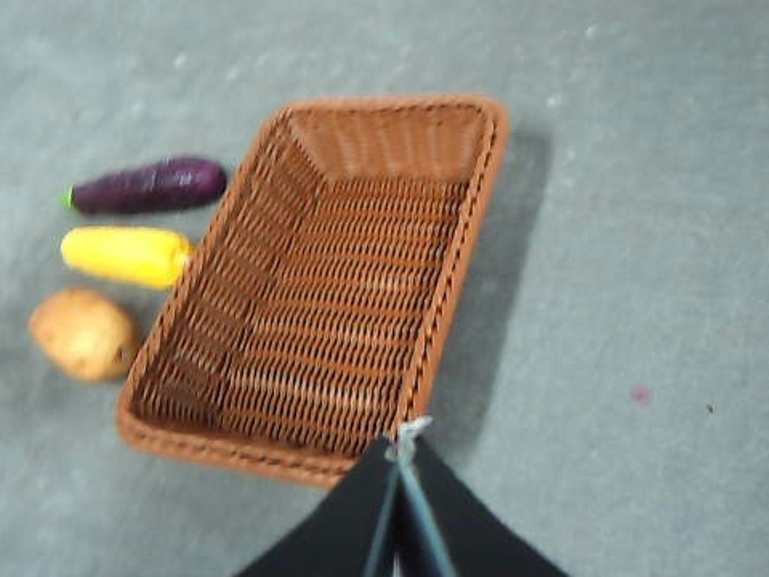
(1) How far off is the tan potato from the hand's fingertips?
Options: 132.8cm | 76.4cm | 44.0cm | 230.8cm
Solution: 44.0cm
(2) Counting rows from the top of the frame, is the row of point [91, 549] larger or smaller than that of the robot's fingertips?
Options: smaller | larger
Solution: larger
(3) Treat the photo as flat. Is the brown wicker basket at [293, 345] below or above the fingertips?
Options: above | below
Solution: above
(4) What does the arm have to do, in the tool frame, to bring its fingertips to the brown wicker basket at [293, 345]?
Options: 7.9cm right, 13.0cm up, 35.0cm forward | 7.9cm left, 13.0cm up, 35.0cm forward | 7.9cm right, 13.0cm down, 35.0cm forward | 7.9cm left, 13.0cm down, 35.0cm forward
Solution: 7.9cm left, 13.0cm down, 35.0cm forward
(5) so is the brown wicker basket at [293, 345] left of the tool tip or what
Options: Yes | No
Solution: Yes
